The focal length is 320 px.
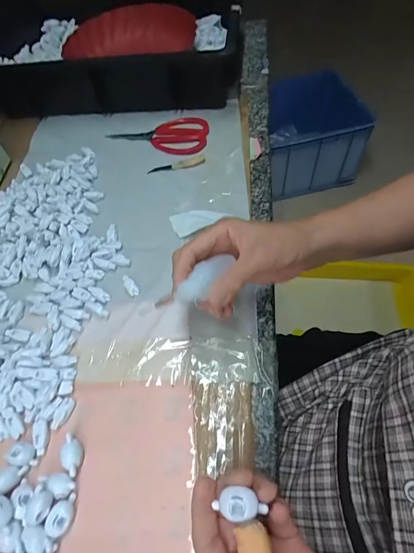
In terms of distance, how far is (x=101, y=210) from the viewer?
0.450 metres

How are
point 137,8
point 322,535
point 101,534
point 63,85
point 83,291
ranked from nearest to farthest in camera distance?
point 101,534
point 322,535
point 83,291
point 63,85
point 137,8

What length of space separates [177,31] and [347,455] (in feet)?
2.507

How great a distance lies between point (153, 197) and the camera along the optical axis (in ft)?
1.480

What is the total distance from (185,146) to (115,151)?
0.118 meters

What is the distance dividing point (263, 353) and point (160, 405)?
11.4cm

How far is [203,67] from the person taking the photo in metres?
0.490

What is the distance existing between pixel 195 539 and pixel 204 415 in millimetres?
98

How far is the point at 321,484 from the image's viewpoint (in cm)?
31.5

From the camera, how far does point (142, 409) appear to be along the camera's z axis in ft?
0.991

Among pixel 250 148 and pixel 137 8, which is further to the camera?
pixel 137 8

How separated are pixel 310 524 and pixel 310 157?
1.277 meters

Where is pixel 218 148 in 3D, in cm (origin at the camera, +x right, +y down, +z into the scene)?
(1.8, -19.4, 49.1)

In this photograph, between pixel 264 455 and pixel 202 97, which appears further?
pixel 202 97

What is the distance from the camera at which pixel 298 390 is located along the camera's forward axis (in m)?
0.395

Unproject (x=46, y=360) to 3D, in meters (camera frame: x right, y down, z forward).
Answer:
(-0.166, 0.087, 0.333)

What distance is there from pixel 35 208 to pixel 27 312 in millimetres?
145

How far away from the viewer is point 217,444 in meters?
0.282

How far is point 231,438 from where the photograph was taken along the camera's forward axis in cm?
28.4

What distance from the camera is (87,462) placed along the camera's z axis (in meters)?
0.283

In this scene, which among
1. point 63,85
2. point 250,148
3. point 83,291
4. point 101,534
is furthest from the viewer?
point 63,85

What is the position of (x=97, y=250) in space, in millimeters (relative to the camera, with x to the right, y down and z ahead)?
(-137, -33, 404)
